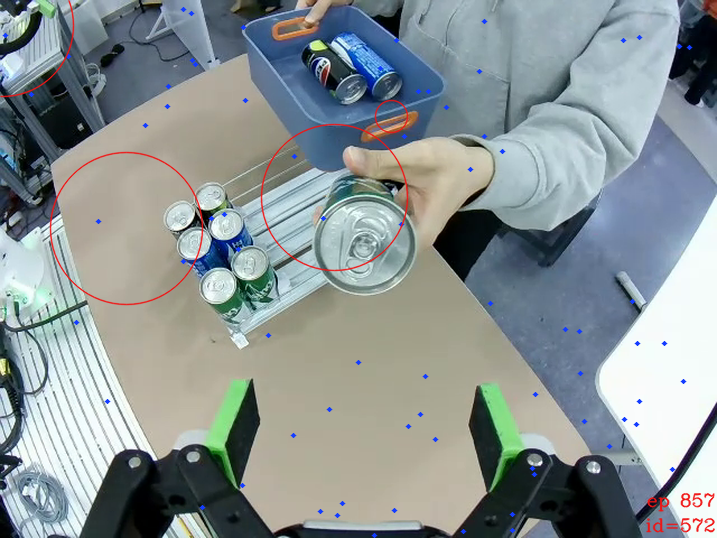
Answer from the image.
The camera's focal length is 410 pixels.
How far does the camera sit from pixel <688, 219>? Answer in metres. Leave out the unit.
1.89
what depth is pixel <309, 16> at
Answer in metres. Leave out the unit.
0.51
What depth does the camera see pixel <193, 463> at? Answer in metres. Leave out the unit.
0.09
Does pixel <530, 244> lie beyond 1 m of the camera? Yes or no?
yes
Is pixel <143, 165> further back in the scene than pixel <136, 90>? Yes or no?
no
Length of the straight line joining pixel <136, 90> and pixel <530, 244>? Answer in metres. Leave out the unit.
2.34
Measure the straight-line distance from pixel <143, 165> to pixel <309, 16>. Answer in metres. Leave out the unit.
0.48
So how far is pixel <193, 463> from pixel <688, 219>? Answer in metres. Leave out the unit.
2.79
